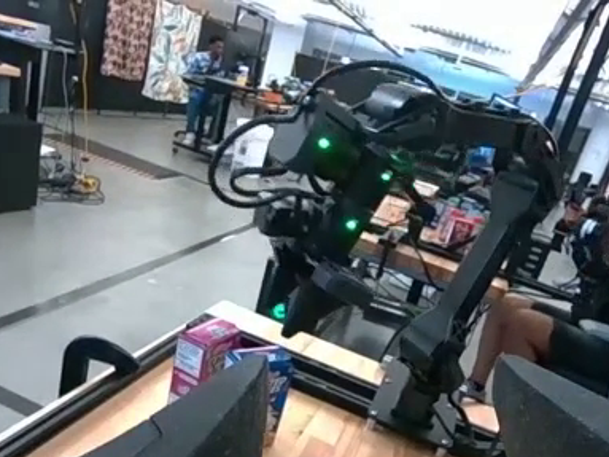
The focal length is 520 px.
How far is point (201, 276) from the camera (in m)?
3.306
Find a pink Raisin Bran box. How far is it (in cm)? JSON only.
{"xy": [209, 339], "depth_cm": 61.5}
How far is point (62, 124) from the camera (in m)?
4.794
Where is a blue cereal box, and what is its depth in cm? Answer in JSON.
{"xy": [280, 363], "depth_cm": 60.9}
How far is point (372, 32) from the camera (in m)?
5.241
